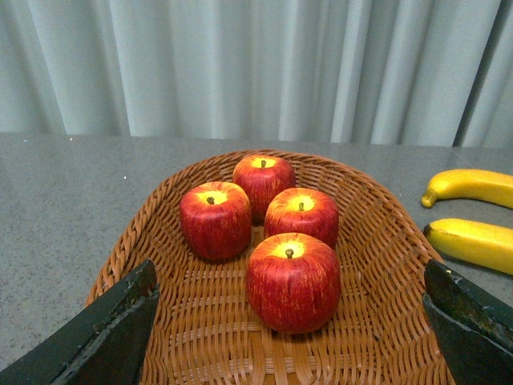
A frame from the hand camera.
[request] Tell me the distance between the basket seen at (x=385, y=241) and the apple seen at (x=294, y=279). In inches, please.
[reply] 4.6 inches
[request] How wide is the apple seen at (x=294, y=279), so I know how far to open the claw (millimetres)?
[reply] 66 millimetres
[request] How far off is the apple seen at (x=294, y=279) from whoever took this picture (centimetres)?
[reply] 21.2 centimetres
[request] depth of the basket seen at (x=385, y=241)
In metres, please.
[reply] 0.284 metres
